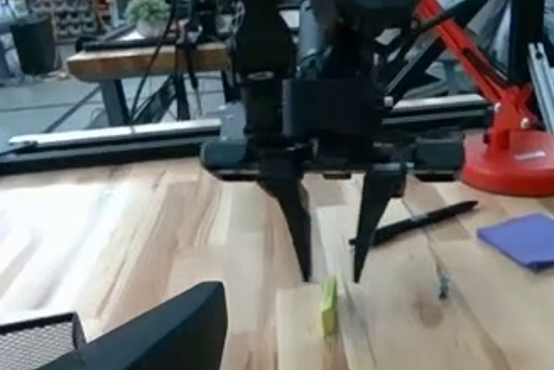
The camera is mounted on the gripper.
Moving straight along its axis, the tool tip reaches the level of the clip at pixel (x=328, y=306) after 10 inches.
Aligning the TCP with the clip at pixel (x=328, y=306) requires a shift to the left.
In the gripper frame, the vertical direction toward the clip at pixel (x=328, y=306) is down.
